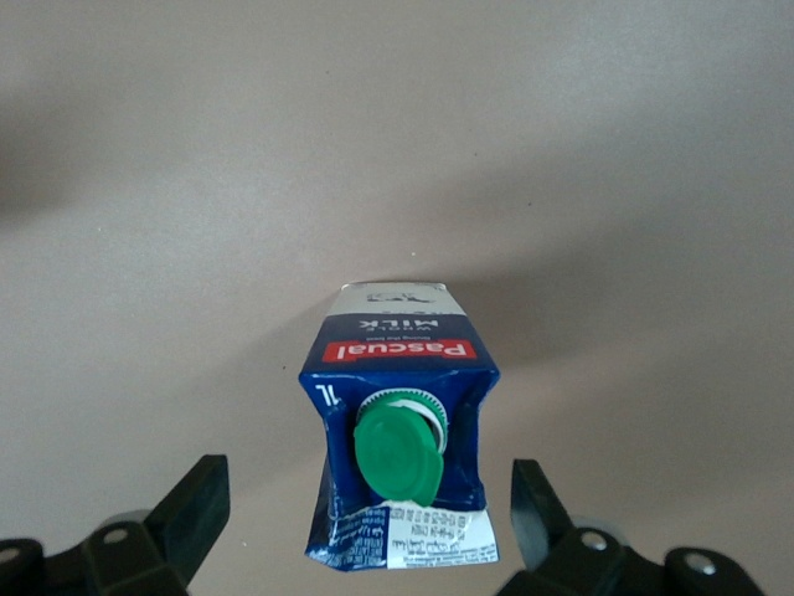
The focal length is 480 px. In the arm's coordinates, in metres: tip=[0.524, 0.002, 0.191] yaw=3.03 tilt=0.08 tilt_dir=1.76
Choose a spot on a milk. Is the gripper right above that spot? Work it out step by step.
Milk: pixel (397, 424)
Going straight down, the gripper lands at: (370, 485)
Gap right in the image: about 0.009 m
Gap up in the image: about 0.025 m
Image right, in the arm's axes = (cos(yaw), sin(yaw)) = (cos(3.03), sin(3.03)) = (-0.994, 0.111)
Image up, in the arm's axes = (-sin(yaw), cos(yaw)) = (-0.111, -0.994)
Move = gap right * image right + gap up * image up = 0.009 * (-0.994, 0.111) + 0.025 * (-0.111, -0.994) = (-0.012, -0.024) m
New position = tip + move = (0.524, 0.002) + (-0.012, -0.024) = (0.512, -0.022) m
Length of the move = sqrt((-0.012)^2 + (-0.024)^2) = 0.027 m
Lined up (within 0.02 m)? 0.027 >= 0.02, so no
